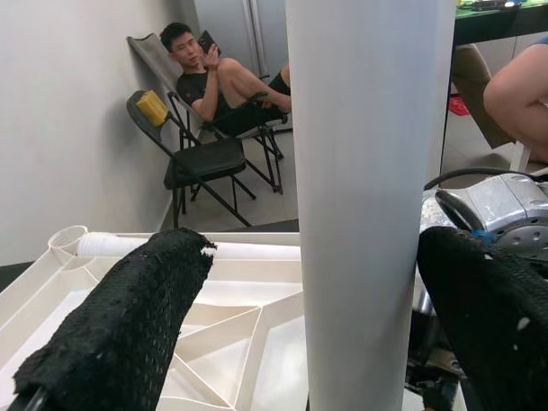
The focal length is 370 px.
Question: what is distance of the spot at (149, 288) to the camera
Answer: around 0.070 m

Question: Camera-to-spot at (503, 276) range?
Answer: around 0.069 m

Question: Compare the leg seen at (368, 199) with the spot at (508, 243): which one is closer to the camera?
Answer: the leg seen at (368, 199)

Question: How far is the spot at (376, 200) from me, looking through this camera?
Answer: around 0.081 m

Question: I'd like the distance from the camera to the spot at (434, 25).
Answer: around 0.072 m

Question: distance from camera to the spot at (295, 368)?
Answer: around 0.345 m

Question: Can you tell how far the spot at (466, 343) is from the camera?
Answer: around 0.078 m

